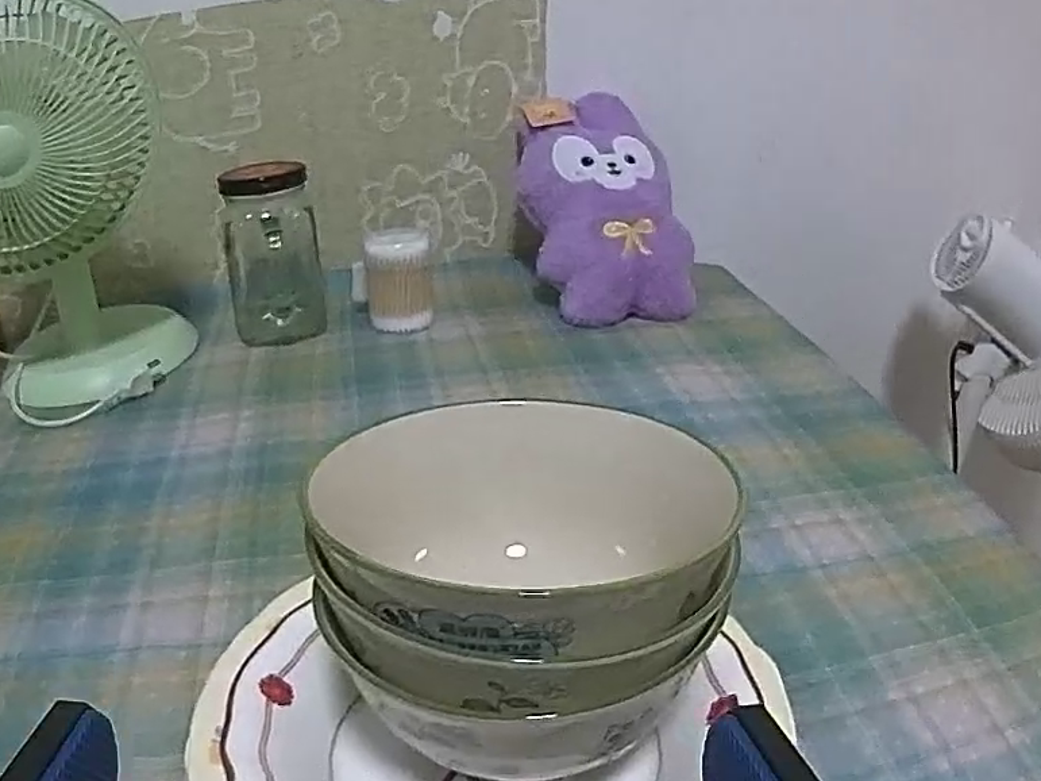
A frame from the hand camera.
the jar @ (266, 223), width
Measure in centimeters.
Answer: 7.3 centimeters
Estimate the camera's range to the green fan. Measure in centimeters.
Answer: 44.7 centimeters
